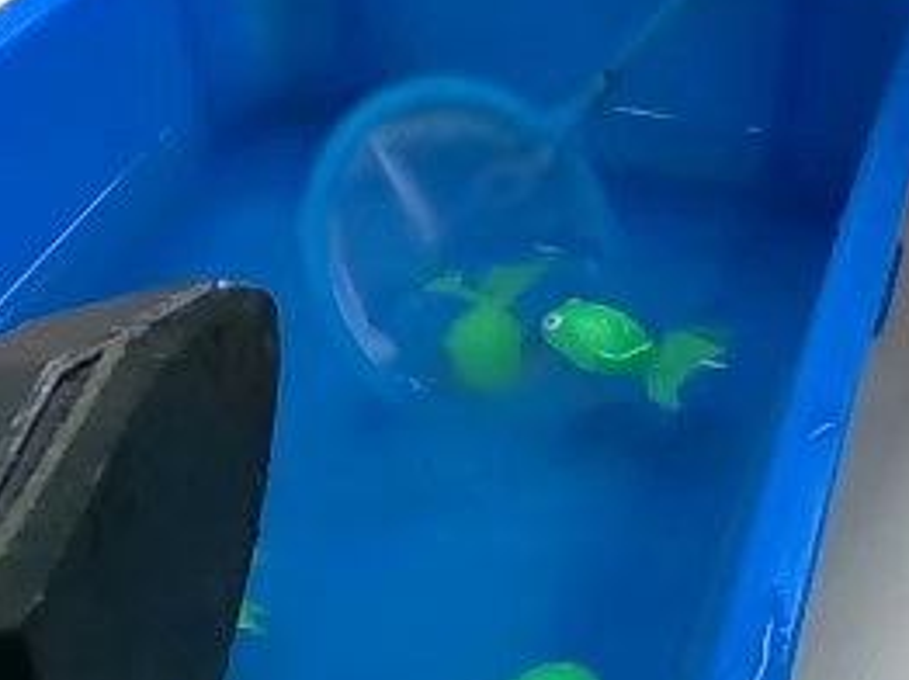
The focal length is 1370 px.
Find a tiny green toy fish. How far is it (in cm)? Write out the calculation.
Pixel: (595, 334)
Endpoints: (543, 335), (698, 370)
Span in the image = √((698 - 543)² + (370 - 335)²) = 159 px
True span ≈ 3.5 cm
Depth = focal length · true span / span in the image = 1370 · 3.5 / 159 = 30.2 cm
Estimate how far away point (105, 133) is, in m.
0.32
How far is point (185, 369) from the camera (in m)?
0.08
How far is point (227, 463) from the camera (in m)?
0.09
